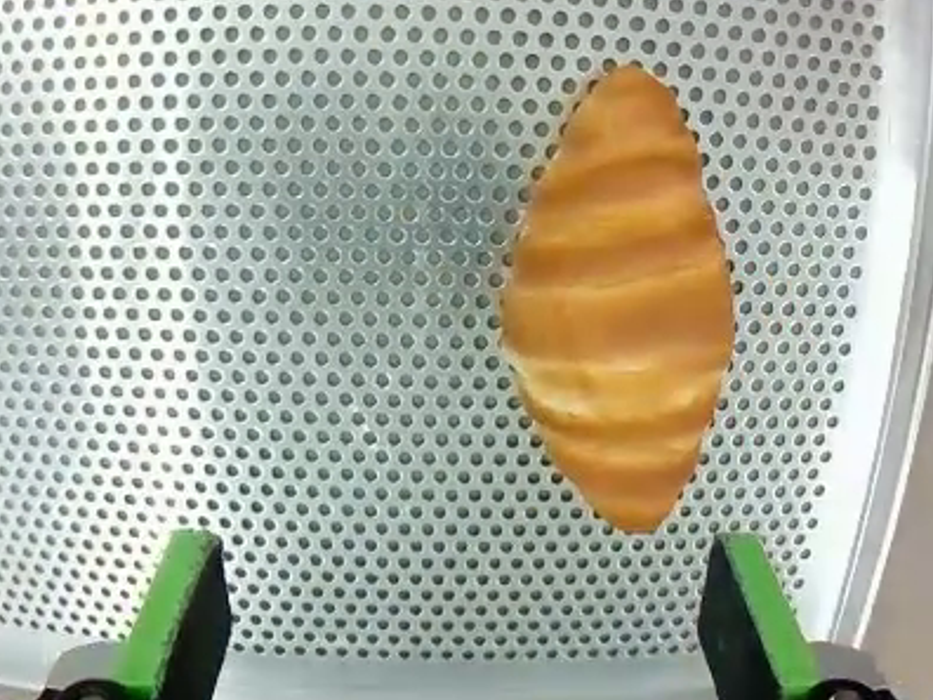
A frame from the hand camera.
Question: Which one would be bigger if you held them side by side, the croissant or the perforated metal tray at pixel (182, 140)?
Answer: perforated metal tray

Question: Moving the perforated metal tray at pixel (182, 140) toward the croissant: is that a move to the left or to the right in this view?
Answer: right

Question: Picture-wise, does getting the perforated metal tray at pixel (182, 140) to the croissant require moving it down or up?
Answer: down

